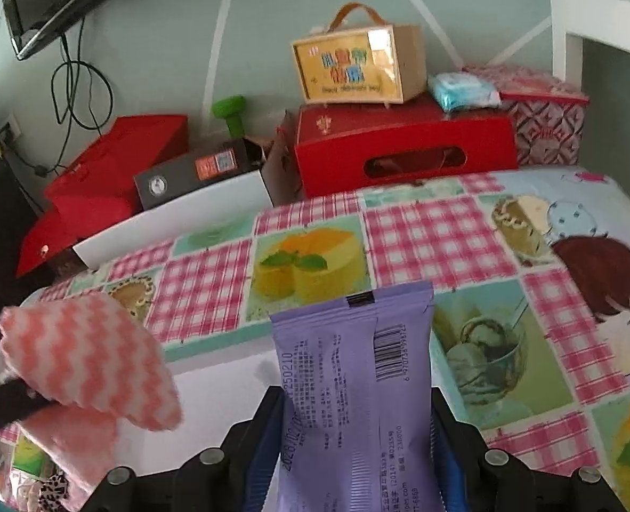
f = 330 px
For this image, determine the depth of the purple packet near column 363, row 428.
8.4 cm or so.
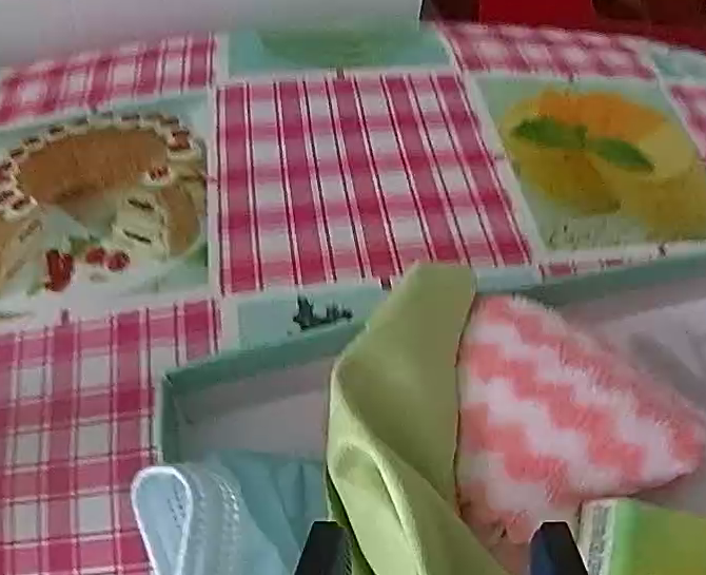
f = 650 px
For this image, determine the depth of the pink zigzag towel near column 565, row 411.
15.2 cm or so.
